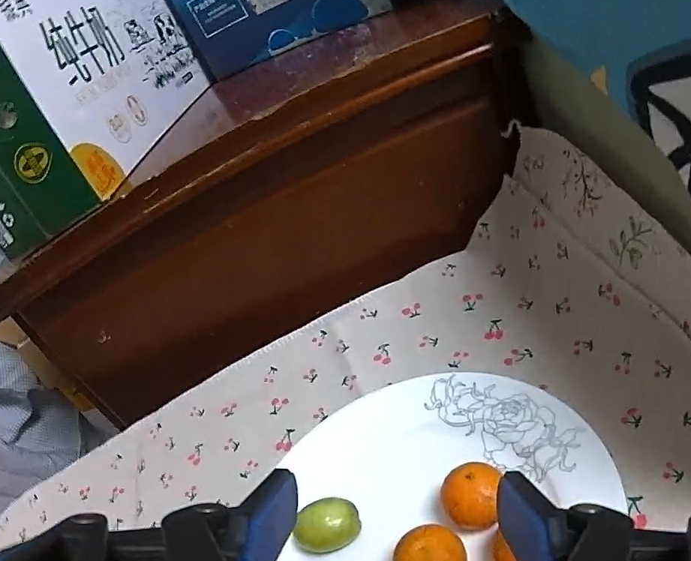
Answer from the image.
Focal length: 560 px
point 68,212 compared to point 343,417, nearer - point 343,417
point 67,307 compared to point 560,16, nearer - point 560,16
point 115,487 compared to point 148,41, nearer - point 115,487
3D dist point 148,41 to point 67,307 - 277 mm
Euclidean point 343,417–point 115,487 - 210 mm
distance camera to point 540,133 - 341 mm
